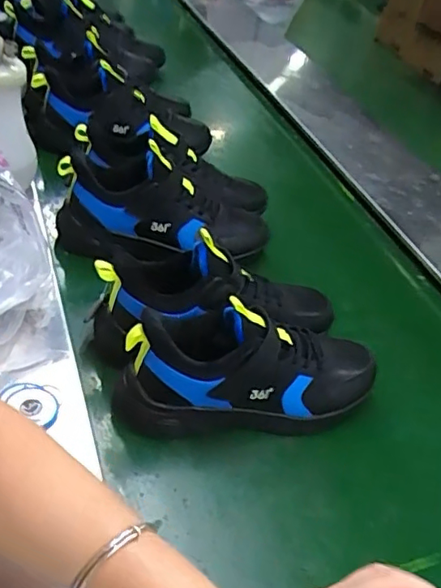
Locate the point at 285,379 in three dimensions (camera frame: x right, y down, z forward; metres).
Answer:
(0.068, 0.089, 0.574)

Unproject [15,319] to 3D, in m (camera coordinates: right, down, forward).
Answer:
(-0.216, 0.028, 0.601)

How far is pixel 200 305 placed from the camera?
602 mm

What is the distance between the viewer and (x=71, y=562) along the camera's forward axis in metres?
0.349

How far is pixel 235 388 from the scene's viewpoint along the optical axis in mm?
554

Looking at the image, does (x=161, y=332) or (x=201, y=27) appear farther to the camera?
(x=201, y=27)

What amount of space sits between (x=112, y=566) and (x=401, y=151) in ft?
3.544

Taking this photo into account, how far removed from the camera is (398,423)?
653 millimetres

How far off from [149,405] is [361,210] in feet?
2.096

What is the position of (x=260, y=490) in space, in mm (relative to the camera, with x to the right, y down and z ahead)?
(40, 196, 552)

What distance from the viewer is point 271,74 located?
1333mm

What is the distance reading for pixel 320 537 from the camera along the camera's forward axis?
526 mm

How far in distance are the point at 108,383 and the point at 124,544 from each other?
0.279 m

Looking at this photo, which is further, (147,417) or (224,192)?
(224,192)

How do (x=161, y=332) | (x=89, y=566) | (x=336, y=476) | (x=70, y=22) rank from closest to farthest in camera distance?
(x=89, y=566), (x=161, y=332), (x=336, y=476), (x=70, y=22)

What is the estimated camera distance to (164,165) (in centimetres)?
73.9

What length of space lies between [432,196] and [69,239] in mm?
700

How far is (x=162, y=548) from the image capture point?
357mm

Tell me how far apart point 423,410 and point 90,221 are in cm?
48.4

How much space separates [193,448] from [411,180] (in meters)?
0.784

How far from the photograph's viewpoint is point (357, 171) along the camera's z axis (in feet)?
3.735

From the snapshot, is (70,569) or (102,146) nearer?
(70,569)

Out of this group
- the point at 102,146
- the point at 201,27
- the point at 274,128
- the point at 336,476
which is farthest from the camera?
the point at 201,27
